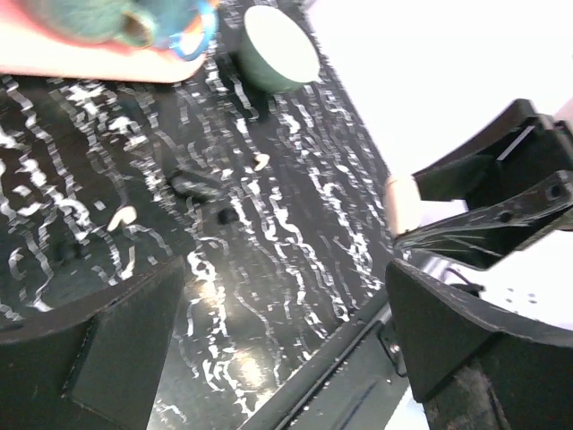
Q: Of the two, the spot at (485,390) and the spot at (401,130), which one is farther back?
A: the spot at (401,130)
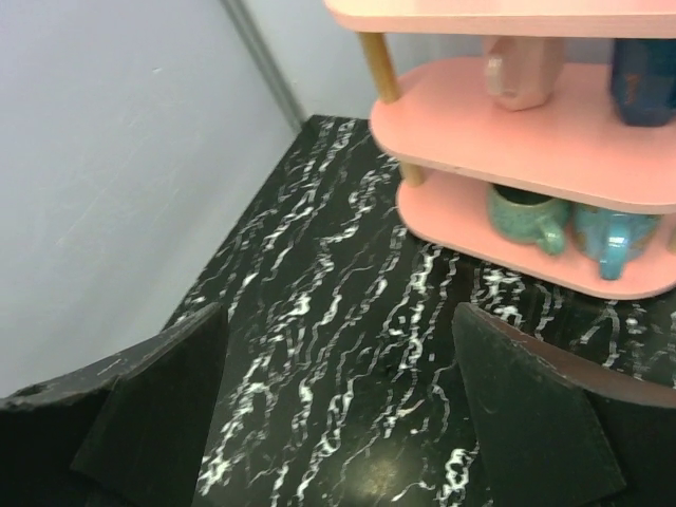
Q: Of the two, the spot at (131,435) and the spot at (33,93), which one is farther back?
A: the spot at (33,93)
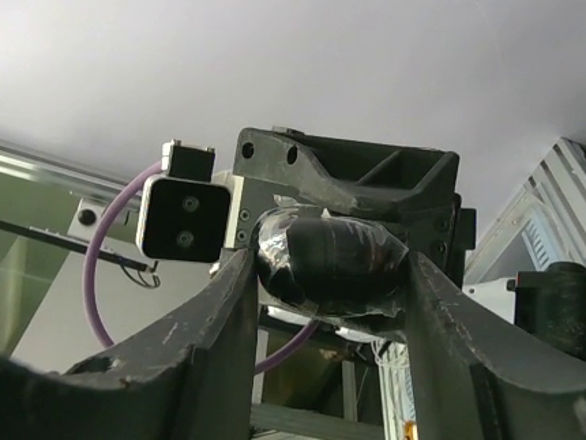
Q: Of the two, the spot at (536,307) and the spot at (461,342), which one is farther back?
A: the spot at (536,307)
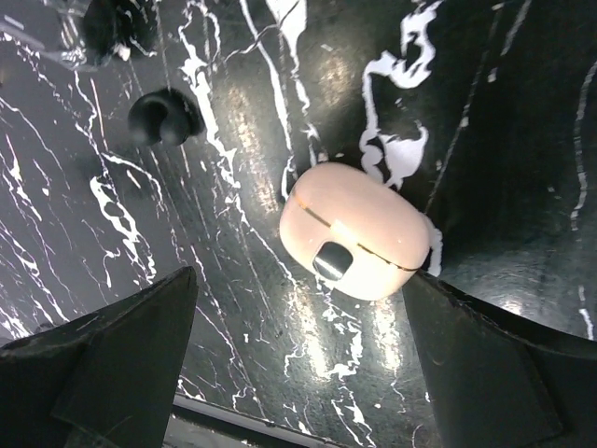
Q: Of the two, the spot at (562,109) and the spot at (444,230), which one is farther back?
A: the spot at (444,230)
